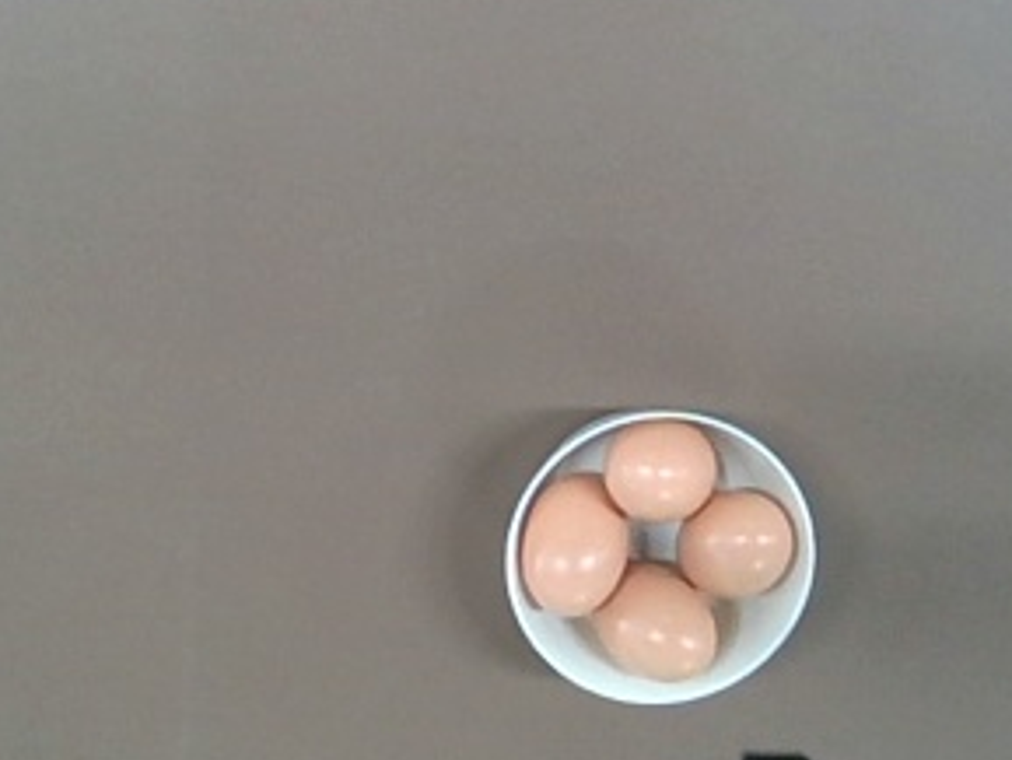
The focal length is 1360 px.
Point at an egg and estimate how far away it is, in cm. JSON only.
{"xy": [656, 625], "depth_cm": 51.3}
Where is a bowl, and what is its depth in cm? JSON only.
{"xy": [758, 625], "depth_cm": 53.2}
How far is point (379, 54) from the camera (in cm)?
52.8
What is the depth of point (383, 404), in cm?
55.3
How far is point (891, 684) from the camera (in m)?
0.57
